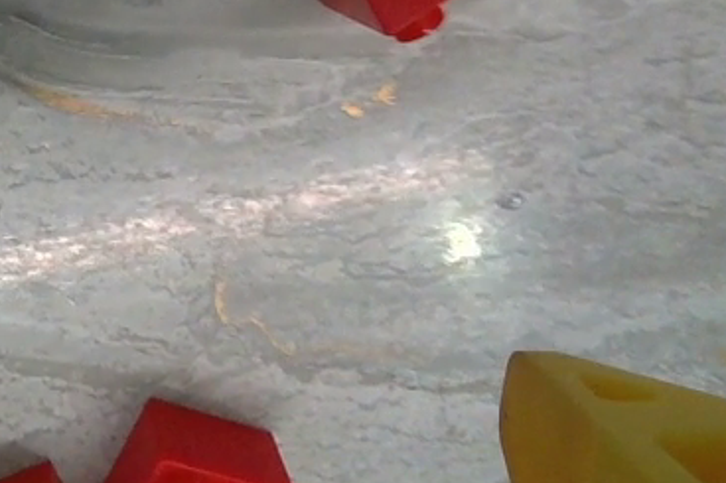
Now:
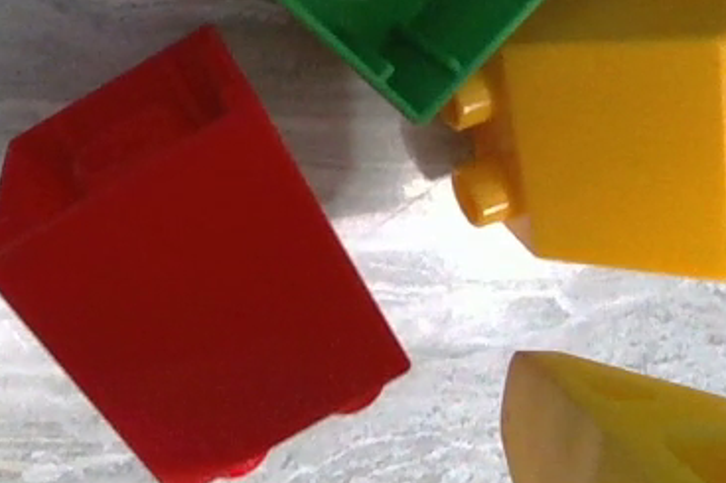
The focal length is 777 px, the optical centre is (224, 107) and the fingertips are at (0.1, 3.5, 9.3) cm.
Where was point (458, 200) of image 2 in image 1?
out of view
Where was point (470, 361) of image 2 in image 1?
[556, 46]
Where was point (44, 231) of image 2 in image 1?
out of view
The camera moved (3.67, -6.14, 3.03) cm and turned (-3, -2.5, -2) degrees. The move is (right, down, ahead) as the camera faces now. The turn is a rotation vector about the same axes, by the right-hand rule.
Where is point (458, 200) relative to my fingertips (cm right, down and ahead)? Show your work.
In image 1: out of view, so can't triangulate
Depth by eye ≈ 10.9 cm
Right of the camera = (x − centre x) × depth ÷ focal length = (458 − 224) × 10.9 ÷ 777 = 3.3 cm
Down from the camera = (y − centre y) × depth ÷ focal length = (200 − 107) × 10.9 ÷ 777 = 1.3 cm
From the fingertips = (right, down, depth) − fingertips = (3.3, 1.3, 10.9) − (0.1, 3.5, 9.3) = (3.2, -2.2, 1.6) cm
Between the fingers? no
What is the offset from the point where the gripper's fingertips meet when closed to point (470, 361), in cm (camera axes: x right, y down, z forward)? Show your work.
In image 1: (556, 46)
Lens distortion: small
Without the rotation = (556, 46) rotated by (3, 2.5, 2) degrees = (601, 16)
Disparity in y = 16 − 361 = -345 px
Pixels from centre = 16 − 107 = -91 px
Depth = (focal length × move down − pixels from centre × move ahead) ÷ disparity = (777 × (-6.14) − (-91) × 3.03) ÷ (-345) = (-4770.78 − (-275.73)) ÷ (-345) = -4495.05 ÷ (-345) = 13.0 cm
Right of the camera = (x − centre x) × depth ÷ focal length = (470 − 224) × 13.0 ÷ 777 = 4.1 cm
Down from the camera = (y − centre y) × depth ÷ focal length = (361 − 107) × 13.0 ÷ 777 = 4.2 cm
From the fingertips = (right, down, depth) − fingertips = (4.1, 4.2, 13.0) − (0.1, 3.5, 9.3) = (4.0, 0.7, 3.7) cm
Between the fingers? no
